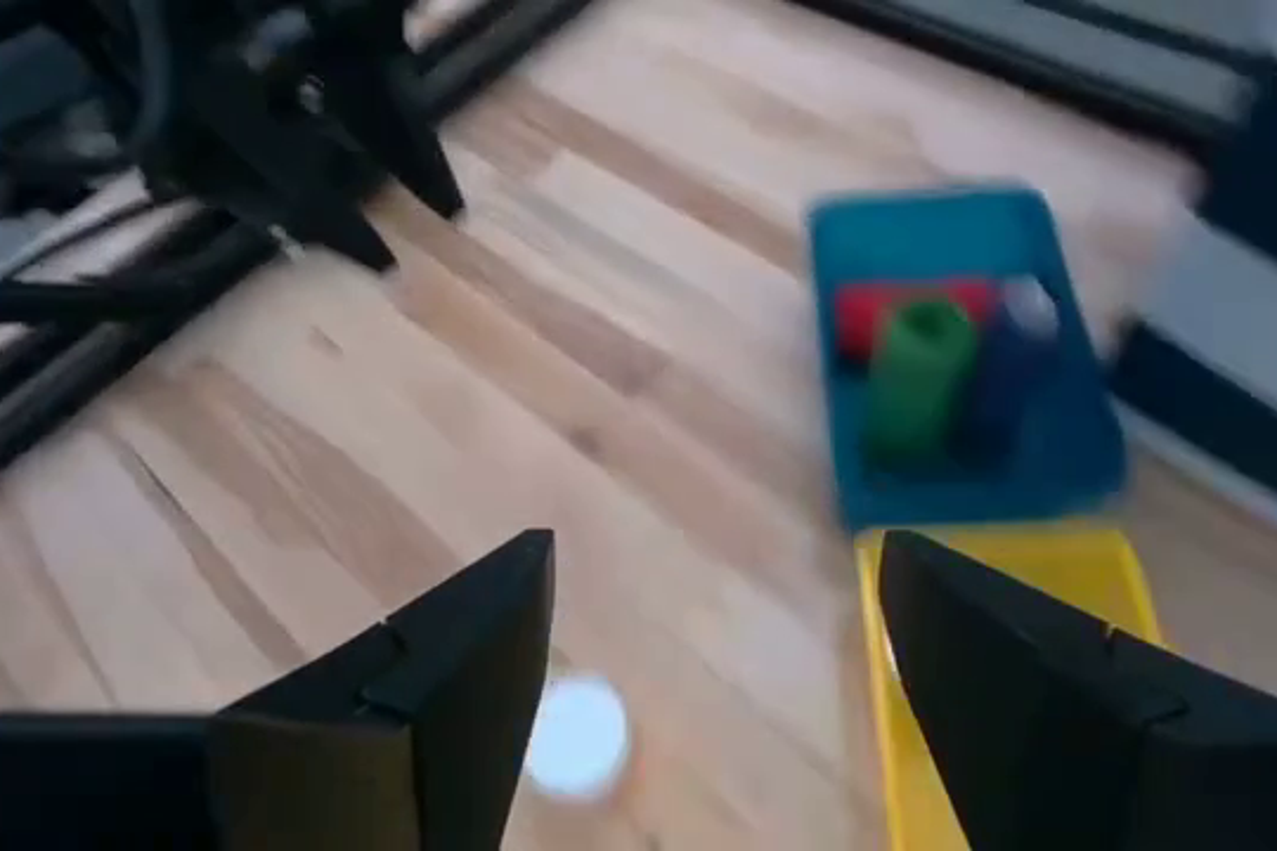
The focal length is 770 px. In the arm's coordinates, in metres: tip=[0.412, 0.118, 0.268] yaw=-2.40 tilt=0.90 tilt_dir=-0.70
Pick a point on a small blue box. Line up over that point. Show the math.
Small blue box: pixel (1022, 343)
Where the gripper would land: (767, 777)
Offset right in the picture ≈ 0.122 m
Offset up in the picture ≈ 0.157 m
Picture right, in the arm's axes = (cos(yaw), sin(yaw)) = (cos(-2.40), sin(-2.40)) = (-0.737, -0.675)
Picture up, in the arm's axes = (-sin(yaw), cos(yaw)) = (0.675, -0.737)
Move = offset right · picture right + offset up · picture up = 0.122 · (-0.737, -0.675) + 0.157 · (0.675, -0.737) = (0.016, -0.198) m
New position = tip + move = (0.412, 0.118) + (0.016, -0.198) = (0.428, -0.080) m
Length of the move = √(0.016² + (-0.198)²) = 0.199 m
Lined up before moving (within 0.02 m)? 0.199 ≥ 0.02, so no
